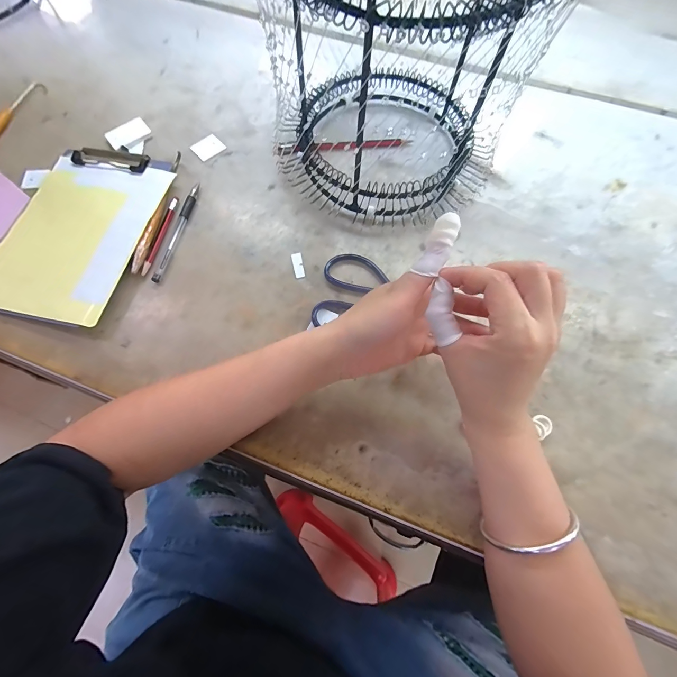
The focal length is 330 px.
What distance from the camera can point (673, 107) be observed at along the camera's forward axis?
0.443 metres

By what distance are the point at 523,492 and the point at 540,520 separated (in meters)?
0.019

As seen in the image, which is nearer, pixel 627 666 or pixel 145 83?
pixel 627 666

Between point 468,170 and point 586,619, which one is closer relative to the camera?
point 586,619

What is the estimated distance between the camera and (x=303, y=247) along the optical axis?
0.374 meters

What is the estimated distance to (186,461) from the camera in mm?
238

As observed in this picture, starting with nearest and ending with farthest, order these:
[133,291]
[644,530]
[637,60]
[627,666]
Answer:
1. [627,666]
2. [644,530]
3. [133,291]
4. [637,60]

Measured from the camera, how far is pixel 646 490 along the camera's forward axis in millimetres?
285

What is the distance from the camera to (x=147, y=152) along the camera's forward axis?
42.3 centimetres

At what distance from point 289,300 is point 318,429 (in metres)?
0.136

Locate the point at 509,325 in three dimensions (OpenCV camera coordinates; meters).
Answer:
(0.103, -0.008, 0.200)

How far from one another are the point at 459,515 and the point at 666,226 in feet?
1.324

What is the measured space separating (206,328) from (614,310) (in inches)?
16.52

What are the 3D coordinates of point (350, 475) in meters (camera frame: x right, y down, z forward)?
(0.011, 0.119, 0.289)

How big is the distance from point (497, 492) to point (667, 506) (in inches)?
6.73

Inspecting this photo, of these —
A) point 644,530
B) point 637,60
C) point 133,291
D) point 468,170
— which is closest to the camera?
point 644,530

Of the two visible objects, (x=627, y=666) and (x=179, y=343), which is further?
(x=179, y=343)

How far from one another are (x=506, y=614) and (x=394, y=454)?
0.130m

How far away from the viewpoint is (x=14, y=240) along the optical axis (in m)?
0.359

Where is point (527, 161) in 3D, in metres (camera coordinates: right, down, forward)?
(0.239, -0.223, 0.418)

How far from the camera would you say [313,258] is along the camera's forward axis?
367mm

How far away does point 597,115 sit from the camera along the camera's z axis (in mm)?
444

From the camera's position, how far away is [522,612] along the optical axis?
22.7 cm
